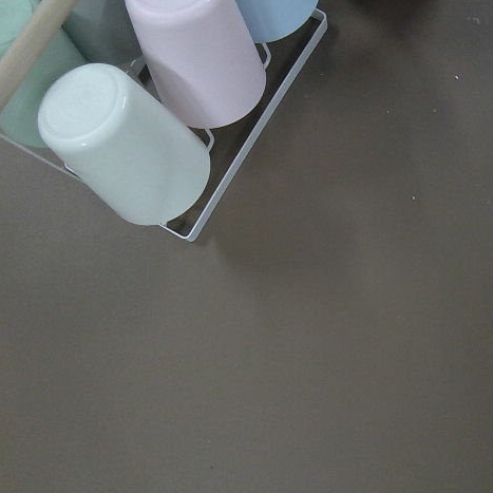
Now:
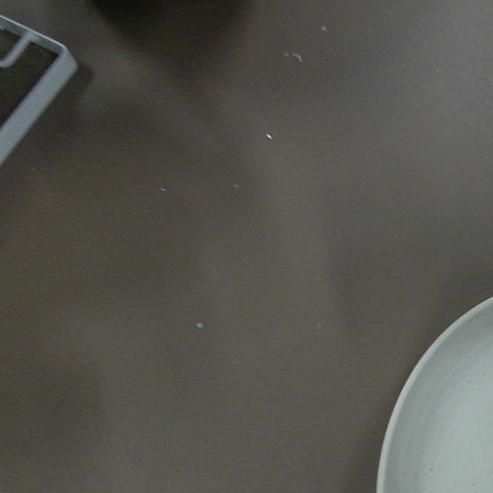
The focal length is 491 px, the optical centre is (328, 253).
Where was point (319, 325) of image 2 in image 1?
[488, 201]
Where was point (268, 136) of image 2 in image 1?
[456, 77]
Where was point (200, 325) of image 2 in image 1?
[414, 198]
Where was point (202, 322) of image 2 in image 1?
[415, 196]
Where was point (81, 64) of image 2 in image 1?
[330, 24]
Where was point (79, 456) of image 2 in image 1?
[344, 267]
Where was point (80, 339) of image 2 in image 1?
[341, 202]
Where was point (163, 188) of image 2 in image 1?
[387, 110]
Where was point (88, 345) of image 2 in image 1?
[345, 205]
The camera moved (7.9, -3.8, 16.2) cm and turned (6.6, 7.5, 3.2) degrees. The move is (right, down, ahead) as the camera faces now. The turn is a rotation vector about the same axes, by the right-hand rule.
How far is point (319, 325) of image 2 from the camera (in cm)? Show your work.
Same point in image 1: (488, 201)
Lens distortion: small
With the camera's turn undone = (488, 201) rotated by (-6.6, -7.5, -3.2) degrees = (417, 252)
Shift in x = 417 − 319 = 98 px
Pixels from centre = 417 − 328 = 89 px
Depth = (focal length × move right − pixels from centre × move ahead) ÷ shift = (491 × 7.9 − 89 × 16.2) ÷ 98 = (3878.9 − 1441.8) ÷ 98 = 2437.1 ÷ 98 = 24.9 cm
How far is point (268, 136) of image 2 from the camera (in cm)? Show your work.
Same point in image 1: (456, 77)
Lens distortion: small
With the camera's turn undone = (456, 77) rotated by (-6.6, -7.5, -3.2) degrees = (378, 137)
Shift in x = 378 − 268 = 110 px
Pixels from centre = 378 − 328 = 50 px
Depth = (focal length × move right − pixels from centre × move ahead) ÷ shift = (491 × 7.9 − 50 × 16.2) ÷ 110 = (3878.9 − 810) ÷ 110 = 3068.9 ÷ 110 = 27.9 cm
